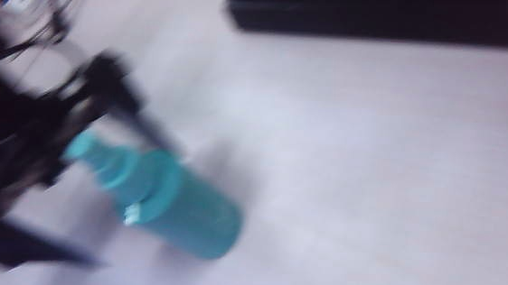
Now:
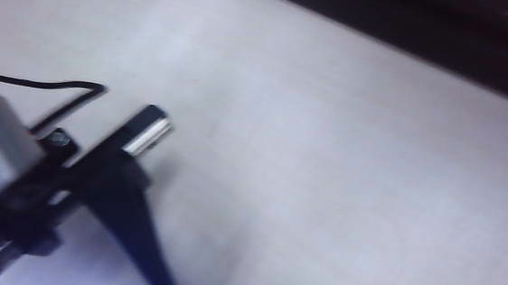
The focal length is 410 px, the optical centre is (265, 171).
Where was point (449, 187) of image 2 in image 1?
[446, 149]
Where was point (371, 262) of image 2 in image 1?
[376, 234]
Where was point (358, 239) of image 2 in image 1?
[362, 216]
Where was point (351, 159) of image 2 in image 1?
[348, 147]
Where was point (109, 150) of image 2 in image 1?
moved
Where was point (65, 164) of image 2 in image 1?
moved
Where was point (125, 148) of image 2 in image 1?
moved
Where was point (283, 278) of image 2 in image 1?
[294, 265]
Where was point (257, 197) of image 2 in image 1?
[267, 198]
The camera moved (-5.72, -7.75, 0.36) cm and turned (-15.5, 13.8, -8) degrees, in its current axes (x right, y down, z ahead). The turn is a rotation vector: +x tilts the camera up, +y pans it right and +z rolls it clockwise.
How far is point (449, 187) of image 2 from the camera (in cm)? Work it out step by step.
Same point in image 1: (446, 149)
Lens distortion: small
Without the rotation = (446, 149) rotated by (15.5, -13.8, 8) degrees = (351, 58)
Parallax in y = 58 - 187 = -129 px
Pixels from centre = 58 - 171 = -113 px
Depth = (focal length * move down - pixels from centre * move ahead) / parallax = (410 * (-7.75) - (-113) * 0.36) / (-129) = (-3177.5 - (-40.68)) / (-129) = -3136.82 / (-129) = 24.3 cm
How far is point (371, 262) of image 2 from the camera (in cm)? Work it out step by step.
Same point in image 1: (376, 234)
Lens distortion: small
Without the rotation = (376, 234) rotated by (15.5, -13.8, 8) degrees = (272, 129)
Parallax in y = 129 - 262 = -133 px
Pixels from centre = 129 - 171 = -42 px
Depth = (focal length * move down - pixels from centre * move ahead) / parallax = (410 * (-7.75) - (-42) * 0.36) / (-133) = (-3177.5 - (-15.12)) / (-133) = -3162.38 / (-133) = 23.8 cm
